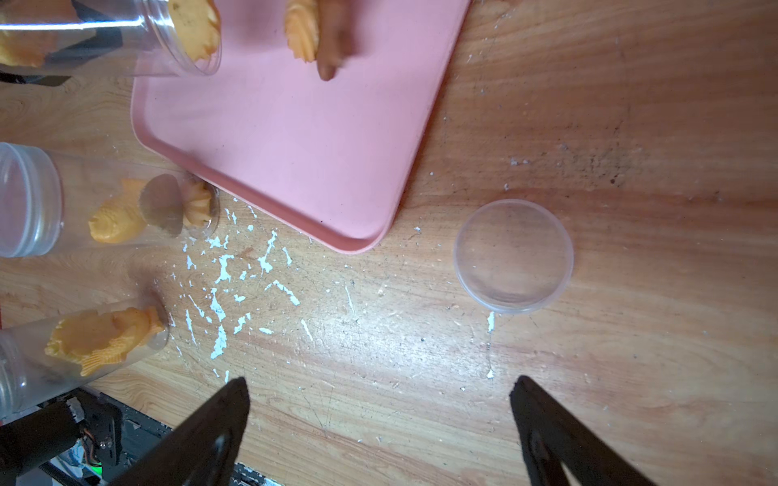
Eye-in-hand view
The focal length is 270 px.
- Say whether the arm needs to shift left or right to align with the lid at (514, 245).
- Right
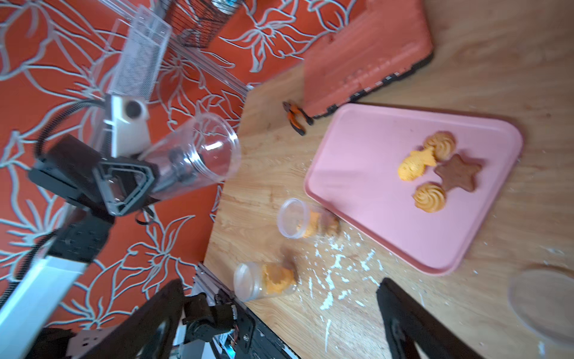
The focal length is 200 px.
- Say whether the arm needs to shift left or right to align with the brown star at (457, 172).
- Right
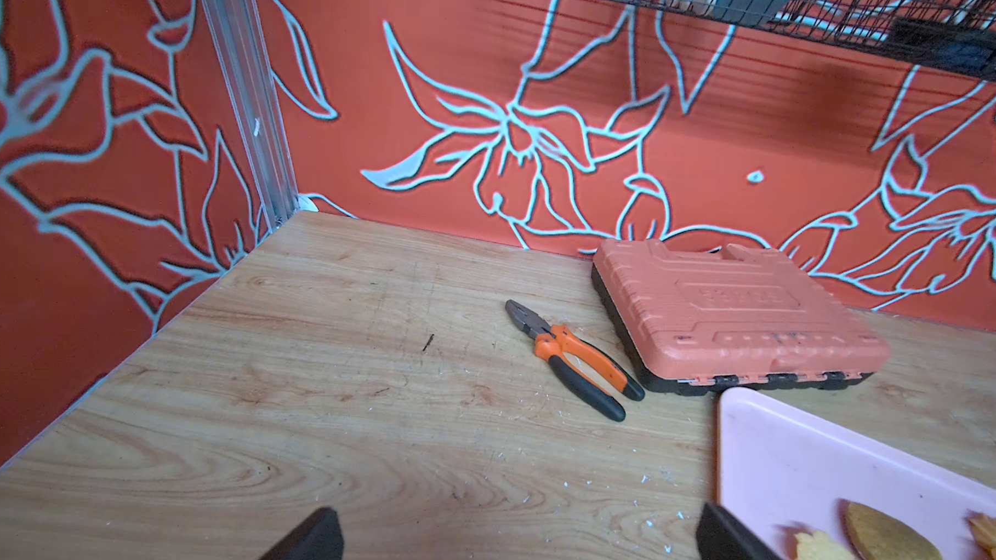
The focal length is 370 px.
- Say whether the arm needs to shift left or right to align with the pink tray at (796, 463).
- Right
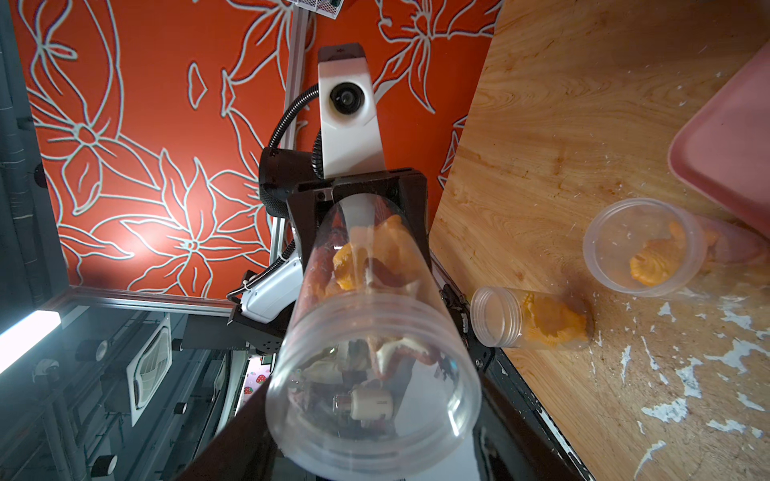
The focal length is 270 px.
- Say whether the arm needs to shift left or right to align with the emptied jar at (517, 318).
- Right
